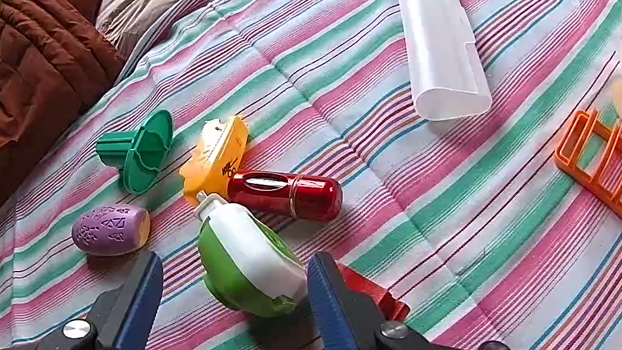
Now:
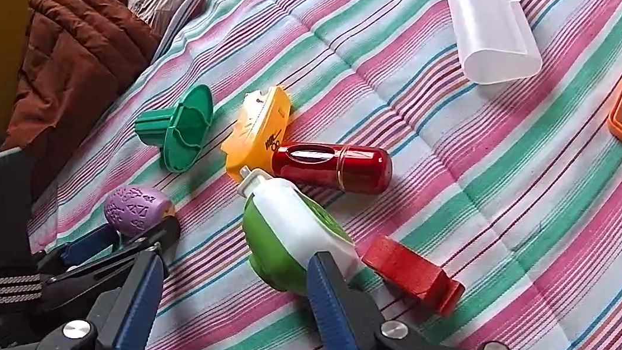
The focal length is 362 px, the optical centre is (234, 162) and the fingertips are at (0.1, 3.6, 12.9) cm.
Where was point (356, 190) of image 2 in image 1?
[307, 217]
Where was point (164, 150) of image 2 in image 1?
[124, 171]
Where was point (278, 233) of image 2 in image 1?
[233, 255]
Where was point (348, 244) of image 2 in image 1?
[299, 267]
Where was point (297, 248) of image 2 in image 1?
[251, 270]
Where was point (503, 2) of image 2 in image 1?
[458, 43]
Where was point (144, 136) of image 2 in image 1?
[104, 157]
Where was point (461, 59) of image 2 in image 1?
[413, 97]
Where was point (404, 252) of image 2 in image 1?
[352, 275]
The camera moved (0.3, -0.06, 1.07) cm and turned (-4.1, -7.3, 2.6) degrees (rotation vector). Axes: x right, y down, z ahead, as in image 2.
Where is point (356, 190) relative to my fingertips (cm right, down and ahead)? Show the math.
In image 1: (307, 217)
Lens distortion: small
Without the rotation = (307, 217) rotated by (4.1, 7.3, -2.6) degrees = (358, 188)
Disparity in x = 358 - 356 = 2 px, too small to triangulate
Depth ≈ 19.0 cm
Right of the camera ≈ 6.7 cm
Down from the camera ≈ 1.5 cm
From the fingertips = (right, down, depth) - fingertips = (6.7, 1.5, 19.0) - (0.1, 3.6, 12.9) = (6.6, -2.1, 6.1) cm
Would the fingertips close on that exact spot? no
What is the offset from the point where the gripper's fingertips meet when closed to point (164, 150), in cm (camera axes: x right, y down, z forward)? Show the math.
In image 1: (124, 171)
Lens distortion: small
Without the rotation = (124, 171) rotated by (4.1, 7.3, -2.6) degrees = (173, 149)
Disparity in x = 173 - 164 = 9 px, too small to triangulate
Depth ≈ 27.4 cm
Right of the camera = (x - centre x) * depth / focal length = (164 - 234) * 27.4 / 362 = -5.3 cm
Down from the camera = (y - centre y) * depth / focal length = (150 - 162) * 27.4 / 362 = -0.9 cm
From the fingertips = (right, down, depth) - fingertips = (-5.3, -0.9, 27.4) - (0.1, 3.6, 12.9) = (-5.4, -4.5, 14.5) cm
Would the fingertips close on that exact spot? no
